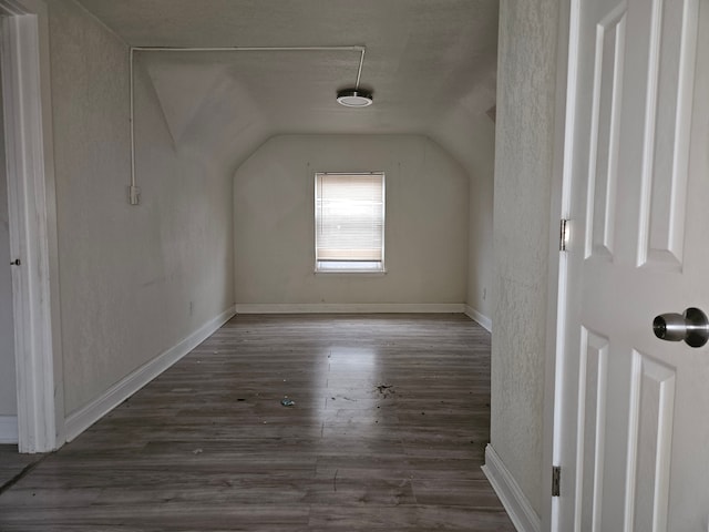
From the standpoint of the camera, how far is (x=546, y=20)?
1.60 metres

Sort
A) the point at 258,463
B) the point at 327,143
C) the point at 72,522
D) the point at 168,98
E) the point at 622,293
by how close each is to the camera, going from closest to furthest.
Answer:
1. the point at 622,293
2. the point at 72,522
3. the point at 258,463
4. the point at 168,98
5. the point at 327,143

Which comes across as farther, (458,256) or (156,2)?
(458,256)

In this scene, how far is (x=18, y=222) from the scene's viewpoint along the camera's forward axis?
226 centimetres

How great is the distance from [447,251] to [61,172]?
5025 millimetres

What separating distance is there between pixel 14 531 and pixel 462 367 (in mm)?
3135

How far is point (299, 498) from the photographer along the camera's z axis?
198cm

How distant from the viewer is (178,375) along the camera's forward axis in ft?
12.2

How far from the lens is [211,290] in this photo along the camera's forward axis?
5297 mm

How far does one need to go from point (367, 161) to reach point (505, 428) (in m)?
4.97

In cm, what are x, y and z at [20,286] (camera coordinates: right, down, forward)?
(-167, 10, 228)

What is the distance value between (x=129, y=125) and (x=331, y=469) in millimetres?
2638

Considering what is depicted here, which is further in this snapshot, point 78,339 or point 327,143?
point 327,143

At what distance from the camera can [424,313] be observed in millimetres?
6543

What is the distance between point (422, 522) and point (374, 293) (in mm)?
4827

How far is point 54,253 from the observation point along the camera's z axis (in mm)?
2379

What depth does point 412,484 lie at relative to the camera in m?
2.09

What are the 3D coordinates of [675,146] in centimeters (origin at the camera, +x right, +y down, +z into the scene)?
(67, -25, 96)

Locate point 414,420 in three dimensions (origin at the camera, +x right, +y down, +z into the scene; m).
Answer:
(0.37, 0.95, 2.81)

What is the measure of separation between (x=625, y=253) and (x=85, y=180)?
276 cm

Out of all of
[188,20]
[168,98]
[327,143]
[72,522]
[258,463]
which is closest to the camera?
[72,522]

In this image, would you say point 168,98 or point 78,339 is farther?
point 168,98

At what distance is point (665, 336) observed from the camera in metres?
0.88
